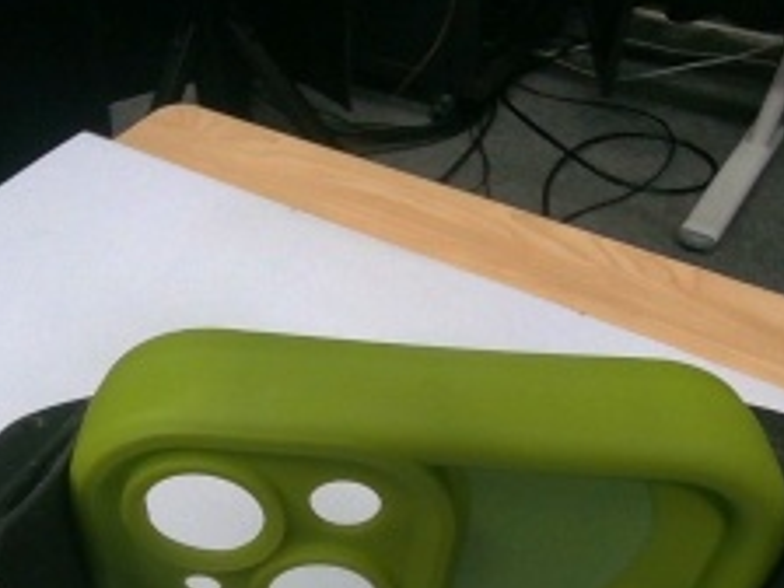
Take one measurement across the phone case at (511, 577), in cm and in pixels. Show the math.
Actual size ~ 7.0 cm
Endpoints: (96, 577), (764, 577)
Size in pixels = 764 - 96 = 668 px
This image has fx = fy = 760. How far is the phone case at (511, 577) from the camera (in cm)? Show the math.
Distance from the camera = focal length * actual size / size in pixels = 760 * 7.0 / 668 = 8.0 cm
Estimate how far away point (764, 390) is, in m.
0.383
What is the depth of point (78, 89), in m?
1.341
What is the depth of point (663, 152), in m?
1.604
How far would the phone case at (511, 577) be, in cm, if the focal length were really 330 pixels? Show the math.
Distance from the camera = focal length * actual size / size in pixels = 330 * 7.0 / 668 = 3.5 cm
